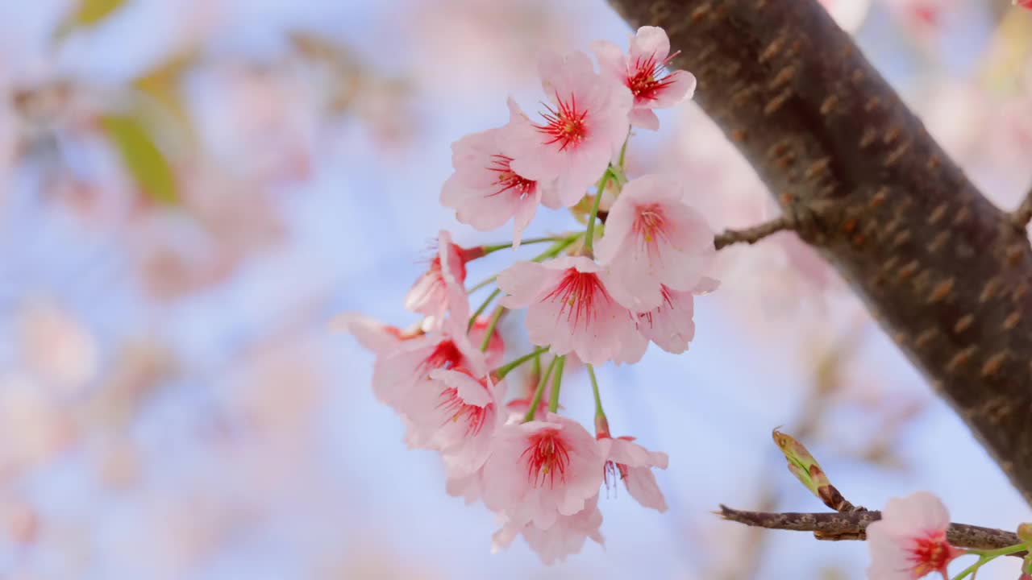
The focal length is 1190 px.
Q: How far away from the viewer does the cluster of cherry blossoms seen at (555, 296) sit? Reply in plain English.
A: Estimated at 26.2cm.
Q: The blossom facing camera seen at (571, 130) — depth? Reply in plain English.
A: It's 25.0cm away.
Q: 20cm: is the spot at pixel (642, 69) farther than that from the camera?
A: yep
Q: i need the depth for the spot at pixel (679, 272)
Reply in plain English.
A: 24.6cm or so.
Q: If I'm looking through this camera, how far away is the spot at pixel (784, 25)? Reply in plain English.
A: Close to 27.9cm.
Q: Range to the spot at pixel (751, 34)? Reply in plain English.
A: Approximately 27.8cm.
